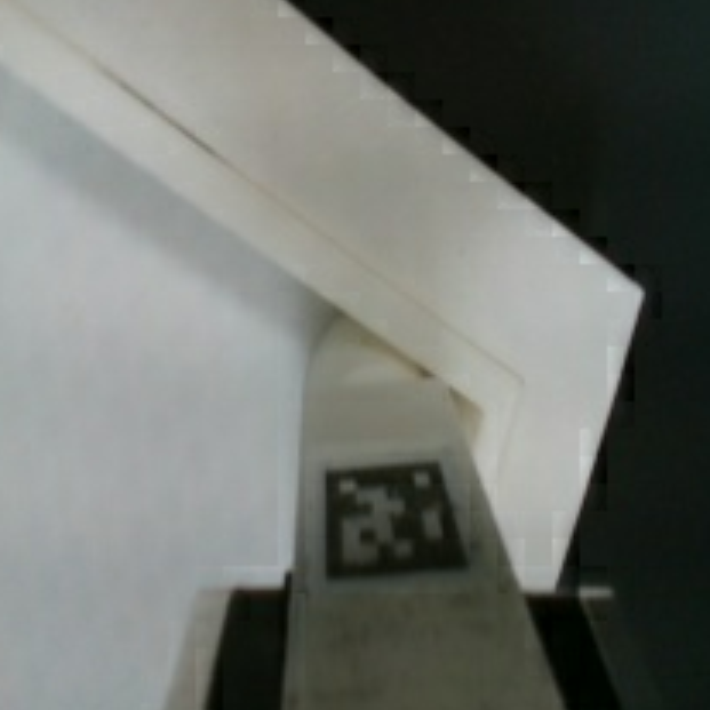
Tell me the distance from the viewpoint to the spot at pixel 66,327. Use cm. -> Approximately 13.8 cm.
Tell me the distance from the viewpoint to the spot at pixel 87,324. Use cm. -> Approximately 13.8 cm.
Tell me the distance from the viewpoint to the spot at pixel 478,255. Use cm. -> Approximately 11.3 cm.
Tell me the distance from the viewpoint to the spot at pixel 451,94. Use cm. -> Approximately 13.4 cm.
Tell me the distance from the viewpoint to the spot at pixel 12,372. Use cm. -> Approximately 13.9 cm.
